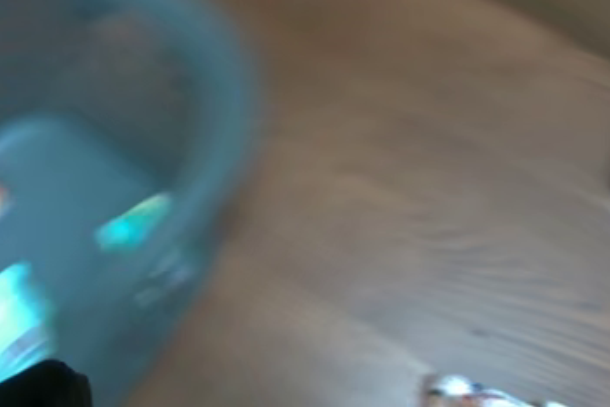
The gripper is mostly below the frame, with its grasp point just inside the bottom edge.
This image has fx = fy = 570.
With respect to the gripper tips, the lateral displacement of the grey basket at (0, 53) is 10.3 inches left.
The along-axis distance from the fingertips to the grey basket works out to 13.8 inches.
